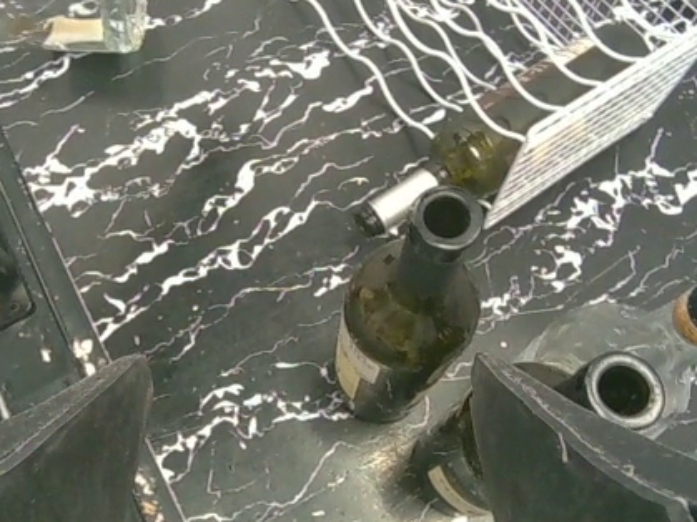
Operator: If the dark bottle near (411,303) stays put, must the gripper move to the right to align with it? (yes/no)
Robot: yes
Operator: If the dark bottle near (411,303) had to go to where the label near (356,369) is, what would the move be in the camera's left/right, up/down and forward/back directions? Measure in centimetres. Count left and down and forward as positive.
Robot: +2.1, +4.2, +7.9
